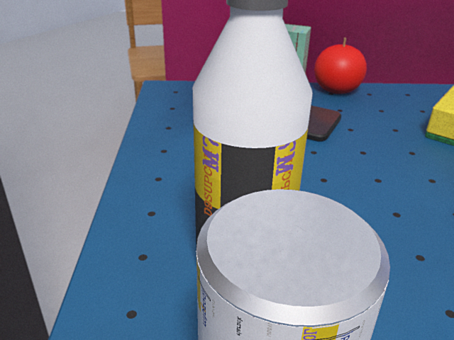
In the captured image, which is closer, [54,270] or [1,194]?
[1,194]

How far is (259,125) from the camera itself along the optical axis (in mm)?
219

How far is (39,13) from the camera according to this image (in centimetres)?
392.1

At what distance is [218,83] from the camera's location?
0.722ft

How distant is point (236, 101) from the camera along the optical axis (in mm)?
216

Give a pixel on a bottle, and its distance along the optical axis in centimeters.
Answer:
[249, 110], 21.5 centimeters

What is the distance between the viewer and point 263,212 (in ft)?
0.61

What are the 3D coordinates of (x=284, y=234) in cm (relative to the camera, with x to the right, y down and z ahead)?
(2.2, 2.5, 17.4)

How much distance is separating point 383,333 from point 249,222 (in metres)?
0.14

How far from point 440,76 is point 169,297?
88.8cm

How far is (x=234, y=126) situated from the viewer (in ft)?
0.72

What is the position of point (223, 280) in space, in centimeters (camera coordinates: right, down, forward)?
(-0.1, 3.8, 15.5)

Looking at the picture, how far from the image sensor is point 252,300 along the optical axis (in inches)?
5.81

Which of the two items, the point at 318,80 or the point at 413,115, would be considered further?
the point at 318,80

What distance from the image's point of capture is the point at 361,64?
0.54m

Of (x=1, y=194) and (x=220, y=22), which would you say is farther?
(x=220, y=22)

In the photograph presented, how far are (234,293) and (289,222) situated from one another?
0.140 feet

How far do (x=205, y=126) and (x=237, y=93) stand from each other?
0.089ft
